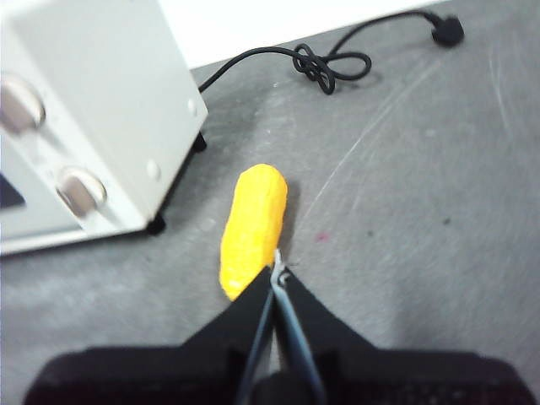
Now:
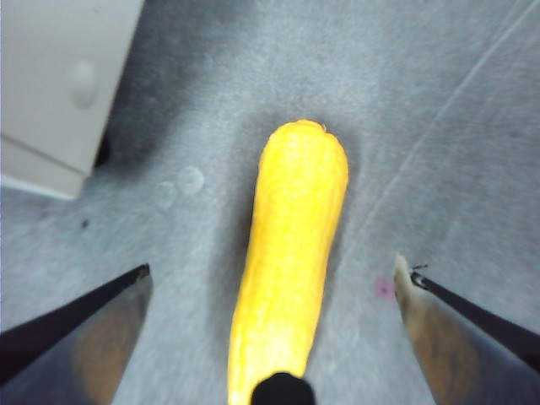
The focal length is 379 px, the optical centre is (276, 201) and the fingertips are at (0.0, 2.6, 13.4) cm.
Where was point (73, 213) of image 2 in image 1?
[142, 255]
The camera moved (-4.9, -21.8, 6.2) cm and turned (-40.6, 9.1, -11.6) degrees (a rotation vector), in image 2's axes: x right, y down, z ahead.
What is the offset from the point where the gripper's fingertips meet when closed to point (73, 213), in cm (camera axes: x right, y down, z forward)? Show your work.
Same point in image 1: (142, 255)
Lens distortion: small
Corrected for the turn = (142, 255) rotated by (40.6, -9.1, 11.6) degrees = (51, -97)
Shift in y = -97 - 213 = -310 px
Pixels from centre = -97 - 201 = -298 px
Depth = (focal length * move down - pixels from centre * move ahead) / shift = (379 * (-21.8) - (-298) * 6.2) / (-310) = (-8262.2 - (-1847.6)) / (-310) = -6414.6 / (-310) = 20.7 cm
Right of the camera = (x - centre x) * depth / focal length = (73 - 276) * 20.7 / 379 = -11.1 cm
Down from the camera = (y - centre y) * depth / focal length = (213 - 201) * 20.7 / 379 = 0.7 cm
From the fingertips = (right, down, depth) - fingertips = (-11.1, 0.7, 20.7) - (0.0, 2.6, 13.4) = (-11.1, -1.9, 7.3) cm
Between the fingers? no
